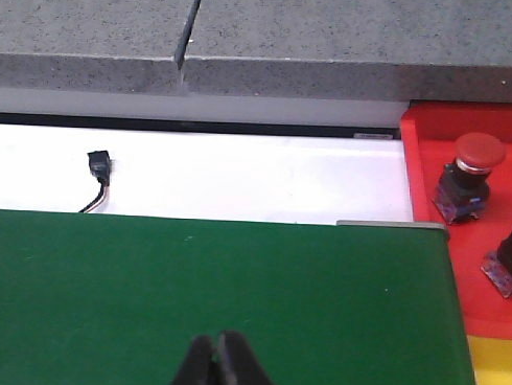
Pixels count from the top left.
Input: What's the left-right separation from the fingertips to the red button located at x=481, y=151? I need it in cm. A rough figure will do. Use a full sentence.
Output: The left/right gap between the gripper fingers and the red button located at x=481, y=151 measures 20 centimetres to the right.
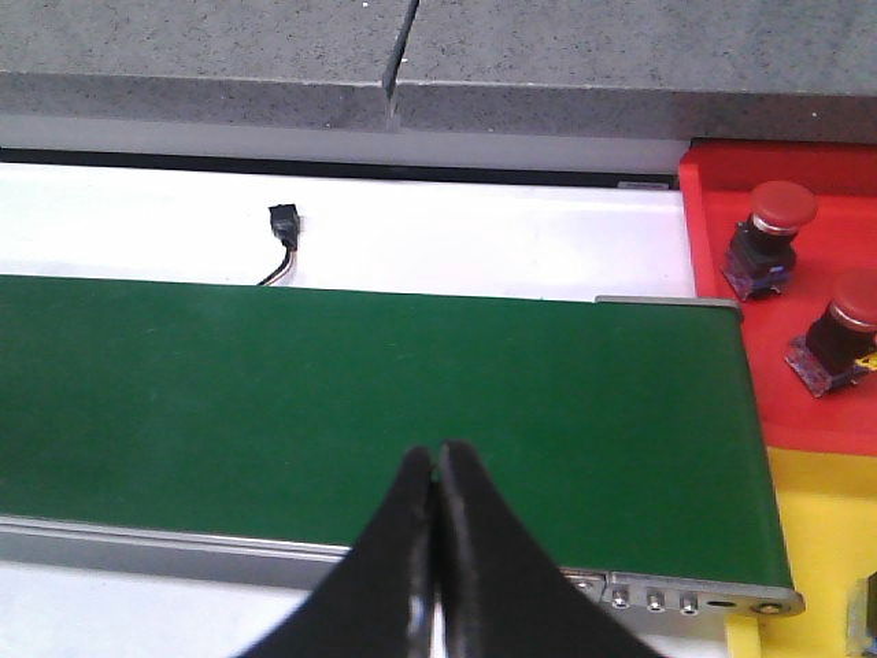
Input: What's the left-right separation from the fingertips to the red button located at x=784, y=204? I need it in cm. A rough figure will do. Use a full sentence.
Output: The left/right gap between the gripper fingers and the red button located at x=784, y=204 measures 20 centimetres to the right.
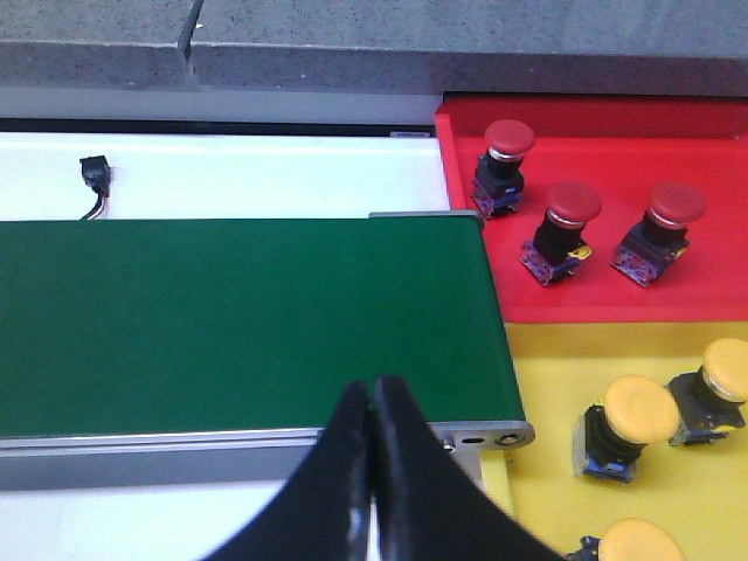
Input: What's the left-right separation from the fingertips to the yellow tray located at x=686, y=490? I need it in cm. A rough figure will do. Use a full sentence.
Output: The left/right gap between the gripper fingers and the yellow tray located at x=686, y=490 measures 18 centimetres to the right.
